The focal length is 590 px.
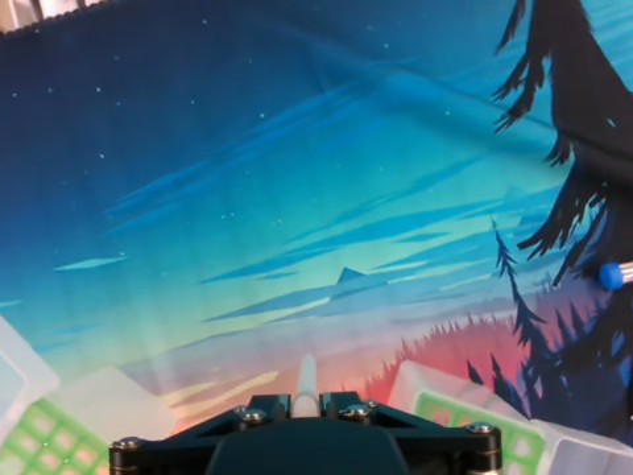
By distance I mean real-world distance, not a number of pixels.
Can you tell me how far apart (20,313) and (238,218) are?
0.706 ft

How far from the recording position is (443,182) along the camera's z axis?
0.53 metres

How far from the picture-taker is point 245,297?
53.1cm

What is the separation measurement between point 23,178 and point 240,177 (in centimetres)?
19.7

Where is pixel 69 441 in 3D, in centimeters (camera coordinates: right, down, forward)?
(-16.7, 13.8, 40.0)

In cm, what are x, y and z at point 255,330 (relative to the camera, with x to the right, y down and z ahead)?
(-5.5, 8.3, 53.1)

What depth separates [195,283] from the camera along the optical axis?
533mm

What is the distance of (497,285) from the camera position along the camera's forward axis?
0.52 m

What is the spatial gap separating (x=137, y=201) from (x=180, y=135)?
0.07 metres

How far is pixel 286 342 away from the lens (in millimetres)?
530

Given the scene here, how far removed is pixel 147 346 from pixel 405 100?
12.48 inches

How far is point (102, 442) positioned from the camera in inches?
15.84

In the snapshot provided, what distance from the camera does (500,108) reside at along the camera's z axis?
51.9 centimetres

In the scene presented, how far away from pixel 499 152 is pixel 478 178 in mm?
28

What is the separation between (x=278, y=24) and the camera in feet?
1.74

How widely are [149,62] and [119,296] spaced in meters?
0.21

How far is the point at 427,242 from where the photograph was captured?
1.724 feet

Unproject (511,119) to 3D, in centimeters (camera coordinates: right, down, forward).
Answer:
(16.7, -10.1, 51.6)
